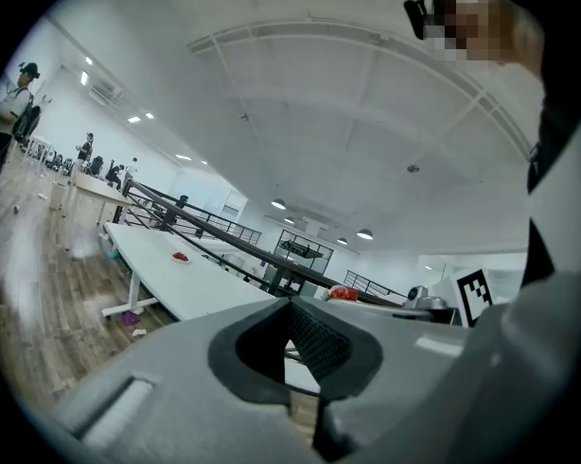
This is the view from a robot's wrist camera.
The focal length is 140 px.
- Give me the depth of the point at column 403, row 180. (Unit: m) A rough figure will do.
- 2.94 m
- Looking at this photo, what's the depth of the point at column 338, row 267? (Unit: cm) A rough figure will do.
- 816 cm
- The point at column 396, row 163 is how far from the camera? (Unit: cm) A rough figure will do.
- 270 cm
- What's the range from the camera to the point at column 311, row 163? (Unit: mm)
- 4112 mm
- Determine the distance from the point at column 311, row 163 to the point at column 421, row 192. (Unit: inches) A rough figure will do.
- 125 in
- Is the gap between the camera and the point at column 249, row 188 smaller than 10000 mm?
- Yes
